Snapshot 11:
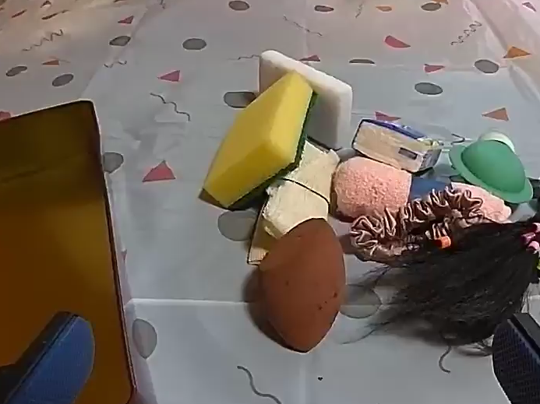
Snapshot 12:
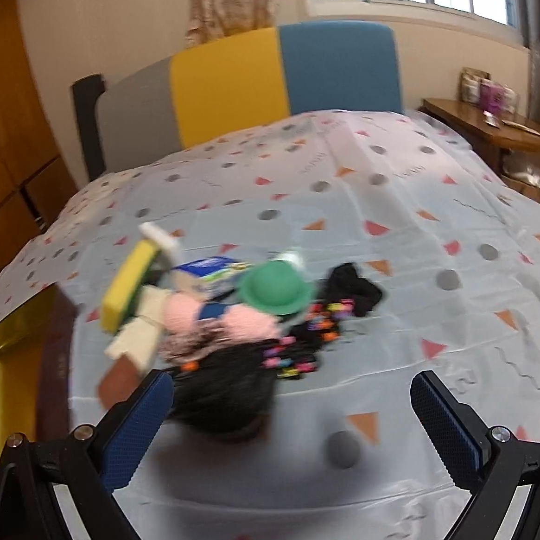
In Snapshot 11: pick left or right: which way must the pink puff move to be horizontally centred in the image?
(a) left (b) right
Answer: a
